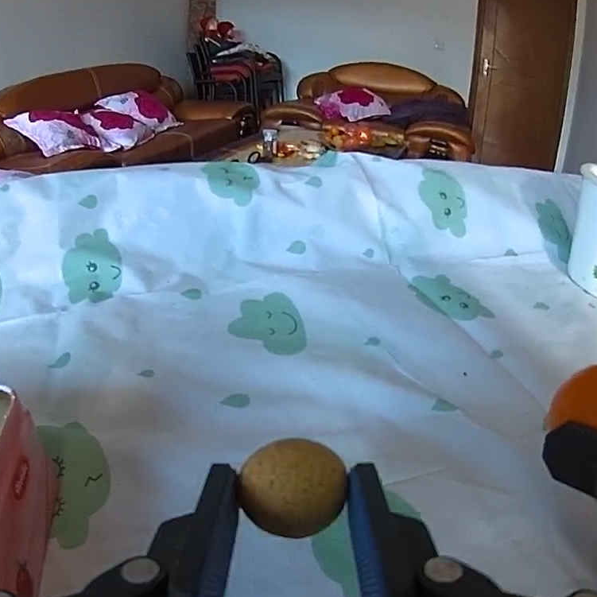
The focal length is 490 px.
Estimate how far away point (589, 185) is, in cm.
31.5
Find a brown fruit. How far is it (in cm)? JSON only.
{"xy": [292, 489], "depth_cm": 10.8}
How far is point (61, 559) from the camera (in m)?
0.15
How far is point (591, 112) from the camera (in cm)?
309.6
